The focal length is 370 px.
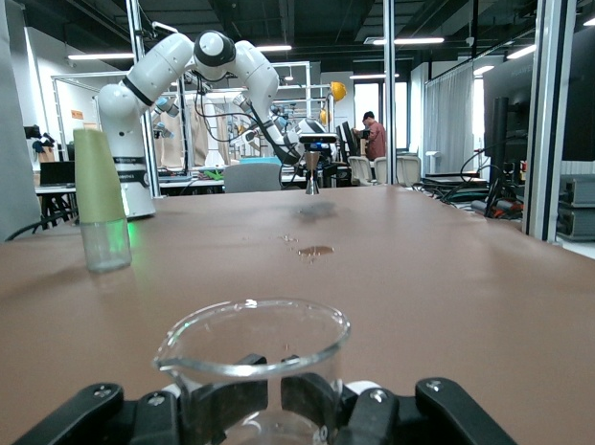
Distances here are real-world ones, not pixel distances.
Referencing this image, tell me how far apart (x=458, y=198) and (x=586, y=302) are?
89.4 cm

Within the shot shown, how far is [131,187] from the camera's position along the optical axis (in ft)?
3.68

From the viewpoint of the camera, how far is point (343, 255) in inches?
25.70

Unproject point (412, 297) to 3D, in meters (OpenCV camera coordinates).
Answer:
(0.143, 0.093, 0.459)

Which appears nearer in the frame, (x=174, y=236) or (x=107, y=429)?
(x=107, y=429)

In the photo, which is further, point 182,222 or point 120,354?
point 182,222

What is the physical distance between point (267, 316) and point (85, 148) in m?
0.56

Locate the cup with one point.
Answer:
(215, 362)

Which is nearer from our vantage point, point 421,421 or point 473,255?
point 421,421

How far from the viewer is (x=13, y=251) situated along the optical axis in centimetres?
81.5

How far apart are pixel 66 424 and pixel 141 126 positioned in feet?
3.85

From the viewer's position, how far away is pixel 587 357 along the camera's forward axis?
1.024ft

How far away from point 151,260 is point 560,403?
0.63 meters

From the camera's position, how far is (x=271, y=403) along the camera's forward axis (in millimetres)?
104

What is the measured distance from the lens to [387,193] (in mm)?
1504

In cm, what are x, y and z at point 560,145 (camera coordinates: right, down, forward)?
(44.7, -13.0, 61.9)

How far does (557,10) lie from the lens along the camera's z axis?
22.89 inches

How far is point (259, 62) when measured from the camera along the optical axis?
108.2 cm

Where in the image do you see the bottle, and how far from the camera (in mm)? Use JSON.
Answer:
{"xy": [101, 199], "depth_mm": 606}
